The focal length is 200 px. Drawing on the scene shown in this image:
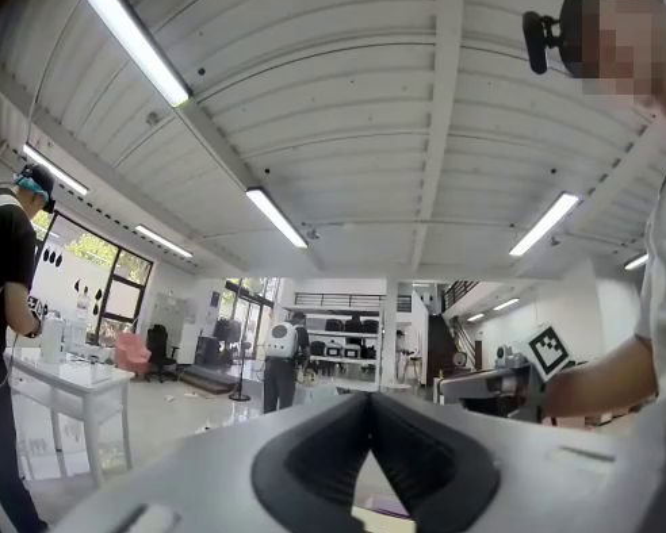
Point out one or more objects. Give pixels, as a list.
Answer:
- folders [385,526]

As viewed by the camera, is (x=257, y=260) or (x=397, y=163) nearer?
(x=397, y=163)

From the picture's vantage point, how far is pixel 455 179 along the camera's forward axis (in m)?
1.846

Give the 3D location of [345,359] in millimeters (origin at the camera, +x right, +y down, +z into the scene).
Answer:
(179, 1452, 2977)

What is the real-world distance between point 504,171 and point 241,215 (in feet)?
11.061

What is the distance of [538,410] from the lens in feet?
0.509

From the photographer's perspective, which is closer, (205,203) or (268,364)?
(268,364)

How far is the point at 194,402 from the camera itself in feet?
8.378

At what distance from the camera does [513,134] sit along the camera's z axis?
120.2cm

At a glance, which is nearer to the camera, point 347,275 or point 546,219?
point 546,219

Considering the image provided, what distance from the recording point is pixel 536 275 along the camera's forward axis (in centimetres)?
285.2

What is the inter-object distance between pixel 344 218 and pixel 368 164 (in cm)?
97.1

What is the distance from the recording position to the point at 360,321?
3241mm

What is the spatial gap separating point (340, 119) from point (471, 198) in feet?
5.360

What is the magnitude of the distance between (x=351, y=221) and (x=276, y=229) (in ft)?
4.016

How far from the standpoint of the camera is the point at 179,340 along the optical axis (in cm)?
410.2

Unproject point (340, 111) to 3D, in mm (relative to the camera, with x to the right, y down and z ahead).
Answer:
(27, -1268, 1498)

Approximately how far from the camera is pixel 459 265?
3493mm
